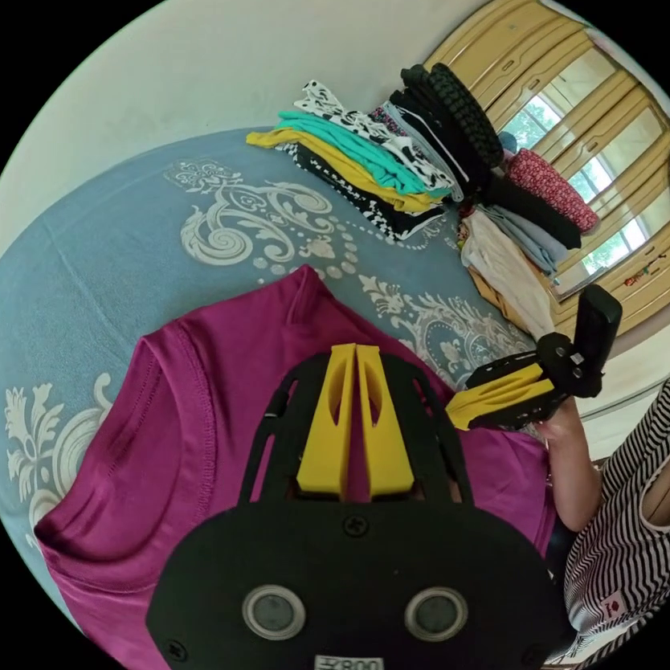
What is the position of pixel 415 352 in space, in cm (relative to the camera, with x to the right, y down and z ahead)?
(9.6, 2.0, 25.7)

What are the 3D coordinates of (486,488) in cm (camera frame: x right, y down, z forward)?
(18.7, 18.8, 19.7)

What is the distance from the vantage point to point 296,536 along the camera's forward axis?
0.133ft

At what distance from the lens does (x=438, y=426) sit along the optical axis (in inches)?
2.87

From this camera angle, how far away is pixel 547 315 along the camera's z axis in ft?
1.50

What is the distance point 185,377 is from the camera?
14.0 centimetres

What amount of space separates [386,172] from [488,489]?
1.571 feet

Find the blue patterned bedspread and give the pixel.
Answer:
(87, 243)

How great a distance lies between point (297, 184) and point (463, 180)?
0.51 metres

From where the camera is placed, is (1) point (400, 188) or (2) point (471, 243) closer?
(1) point (400, 188)

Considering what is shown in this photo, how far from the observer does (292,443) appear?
0.07 meters

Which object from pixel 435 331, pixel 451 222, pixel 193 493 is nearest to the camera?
pixel 193 493

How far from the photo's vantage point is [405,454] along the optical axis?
0.212 ft

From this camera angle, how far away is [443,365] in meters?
0.27

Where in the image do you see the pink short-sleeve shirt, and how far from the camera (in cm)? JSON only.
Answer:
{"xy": [200, 413], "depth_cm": 13.9}

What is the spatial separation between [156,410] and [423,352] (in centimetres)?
27.7

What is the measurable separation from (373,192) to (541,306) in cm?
55.2

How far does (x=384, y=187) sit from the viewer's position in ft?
1.04

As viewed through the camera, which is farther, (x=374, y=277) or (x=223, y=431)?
(x=374, y=277)
